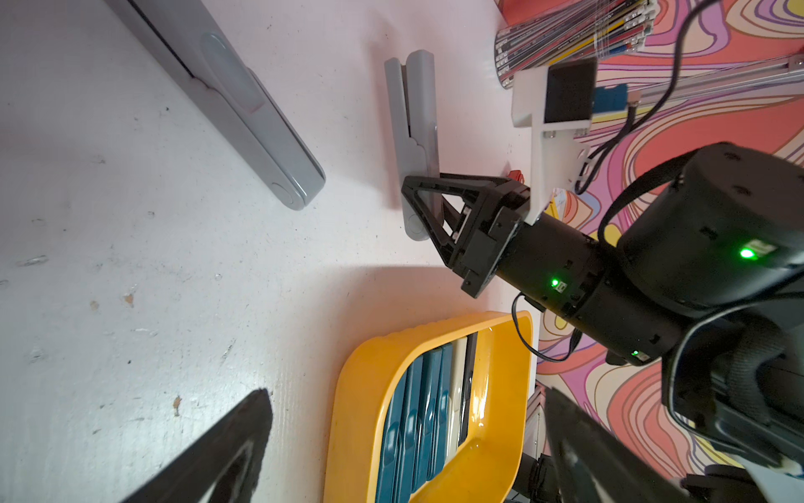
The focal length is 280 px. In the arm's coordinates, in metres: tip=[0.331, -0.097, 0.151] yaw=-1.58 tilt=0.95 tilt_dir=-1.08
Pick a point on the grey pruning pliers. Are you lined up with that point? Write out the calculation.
Grey pruning pliers: at (411, 130)
Going straight down, the gripper lands at: (240, 321)
Offset right in the image ≈ 0.129 m
Offset up in the image ≈ 0.135 m
Image right, in the arm's axes = (cos(yaw), sin(yaw)) = (cos(-1.58), sin(-1.58)) = (-0.009, -1.000)
Image up, in the arm's axes = (-sin(yaw), cos(yaw)) = (1.000, -0.009)
Move = offset right × image right + offset up × image up = 0.129 × (-0.009, -1.000) + 0.135 × (1.000, -0.009) = (0.134, -0.130) m
Goal = tip + move = (0.331, -0.097) + (0.134, -0.130) = (0.465, -0.227) m
Length of the move = √(0.134² + (-0.130)²) = 0.187 m
Lined up (within 0.02 m)? 0.187 ≥ 0.02, so no
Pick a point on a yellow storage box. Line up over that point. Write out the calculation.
Yellow storage box: at (361, 392)
Going straight down, the gripper lands at: (240, 321)
Offset right in the image ≈ 0.062 m
Offset up in the image ≈ -0.055 m
Image right, in the arm's axes = (cos(yaw), sin(yaw)) = (cos(-1.58), sin(-1.58)) = (-0.009, -1.000)
Image up, in the arm's axes = (-sin(yaw), cos(yaw)) = (1.000, -0.009)
Move = offset right × image right + offset up × image up = 0.062 × (-0.009, -1.000) + (-0.055) × (1.000, -0.009) = (-0.056, -0.062) m
Goal = tip + move = (0.331, -0.097) + (-0.056, -0.062) = (0.275, -0.159) m
Length of the move = √((-0.056)² + (-0.062)²) = 0.084 m
Lined up before the move (within 0.02 m)? 0.084 ≥ 0.02, so no
